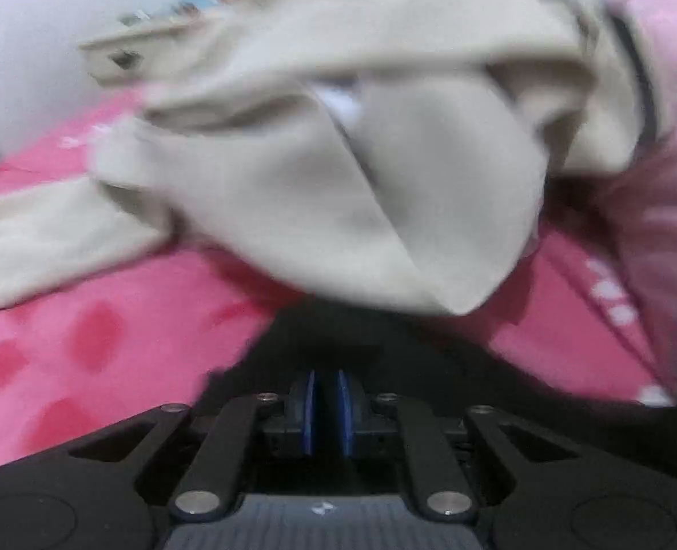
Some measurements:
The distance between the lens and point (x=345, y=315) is 158 millimetres.
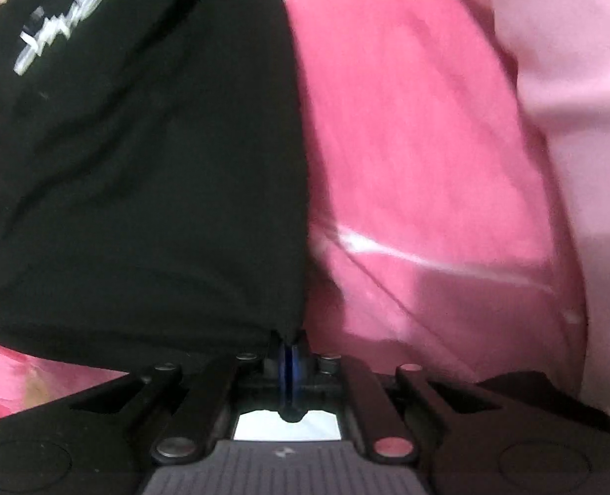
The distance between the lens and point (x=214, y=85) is 188 millimetres.
